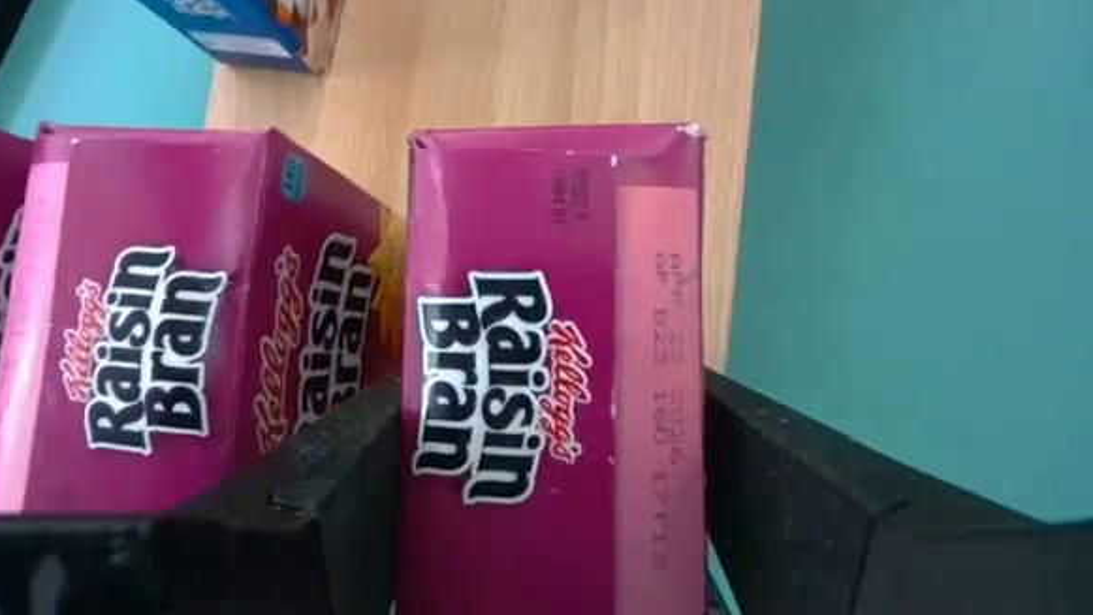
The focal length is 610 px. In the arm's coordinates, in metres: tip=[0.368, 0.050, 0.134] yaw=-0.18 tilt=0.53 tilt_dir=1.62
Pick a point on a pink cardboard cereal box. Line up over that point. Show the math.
Pink cardboard cereal box: pixel (552, 508)
Going straight down, the gripper lands at: (552, 389)
Error right in the picture ~ 0.002 m
Error up in the picture ~ -0.014 m
Picture right, in the arm's axes = (cos(yaw), sin(yaw)) = (cos(-0.18), sin(-0.18)) = (0.984, -0.179)
Picture up, in the arm's axes = (-sin(yaw), cos(yaw)) = (0.179, 0.984)
Move = error right * picture right + error up * picture up = 0.002 * (0.984, -0.179) + (-0.014) * (0.179, 0.984) = (-0.001, -0.014) m
Target = tip + move = (0.368, 0.050) + (-0.001, -0.014) = (0.367, 0.036) m
Length of the move = sqrt((-0.001)**2 + (-0.014)**2) = 0.014 m
Lined up already (within 0.02 m)? 0.014 < 0.02, so yes
